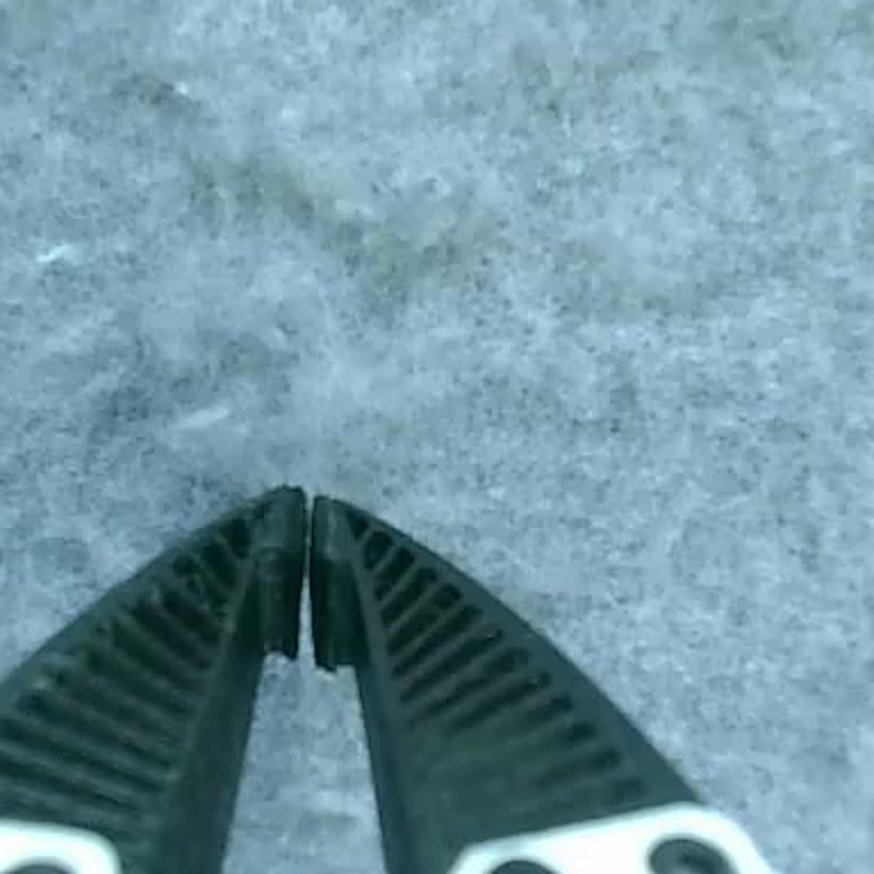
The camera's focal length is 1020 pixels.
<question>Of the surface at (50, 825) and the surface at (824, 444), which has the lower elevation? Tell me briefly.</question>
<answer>The surface at (824, 444) is lower.</answer>
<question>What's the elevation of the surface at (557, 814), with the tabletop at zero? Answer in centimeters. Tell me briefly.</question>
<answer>It's 5.2 centimeters up.</answer>
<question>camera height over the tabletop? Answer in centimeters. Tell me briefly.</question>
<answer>It's 13.6 centimeters up.</answer>
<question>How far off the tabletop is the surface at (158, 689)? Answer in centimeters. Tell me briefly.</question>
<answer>It's 4.1 centimeters up.</answer>
